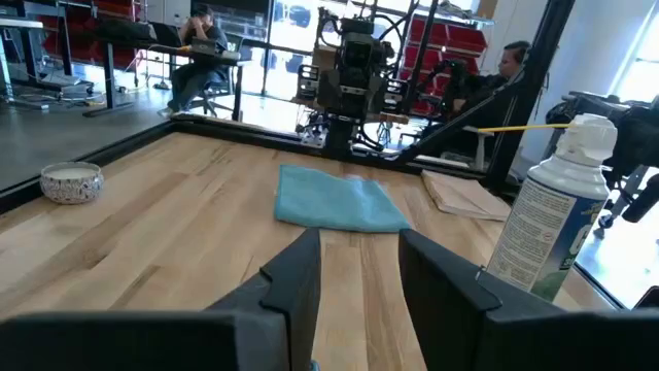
Depth reading at the surface at (53,197)? Answer in a sentence.
=> The depth of the surface at (53,197) is 429 mm.
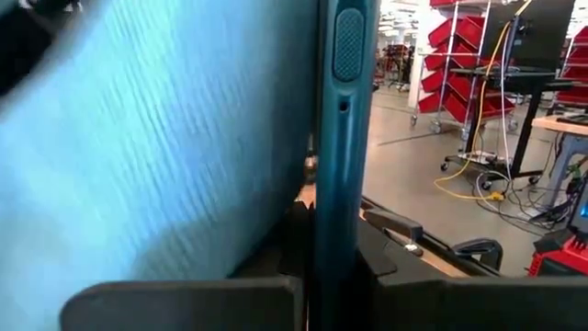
Depth reading at the surface at (182,234)? Answer in a sentence.
=> The depth of the surface at (182,234) is 77 mm.
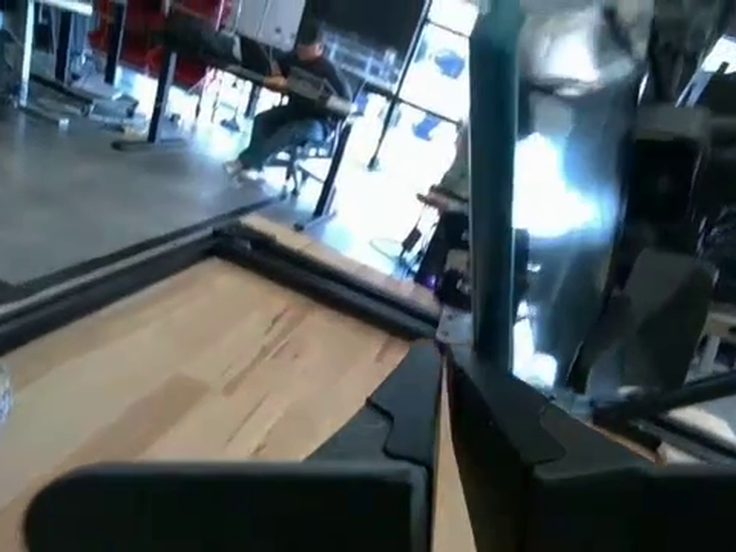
Depth reading at the surface at (91,100)? Answer in a sentence.
=> The depth of the surface at (91,100) is 3975 mm.
